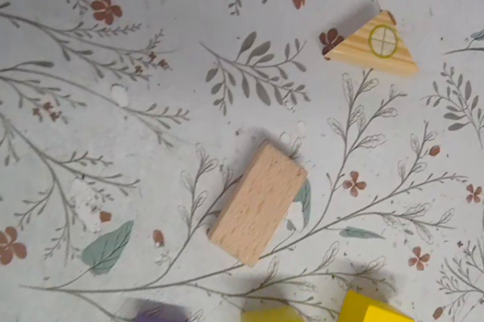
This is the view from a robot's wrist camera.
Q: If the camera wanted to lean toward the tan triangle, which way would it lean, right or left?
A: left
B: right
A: B
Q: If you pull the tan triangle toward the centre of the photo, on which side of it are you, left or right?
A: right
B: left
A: B
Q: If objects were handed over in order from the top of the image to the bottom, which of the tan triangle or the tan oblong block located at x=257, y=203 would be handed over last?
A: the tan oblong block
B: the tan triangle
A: A
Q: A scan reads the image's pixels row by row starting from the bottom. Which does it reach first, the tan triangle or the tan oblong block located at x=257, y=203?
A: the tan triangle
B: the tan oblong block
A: B
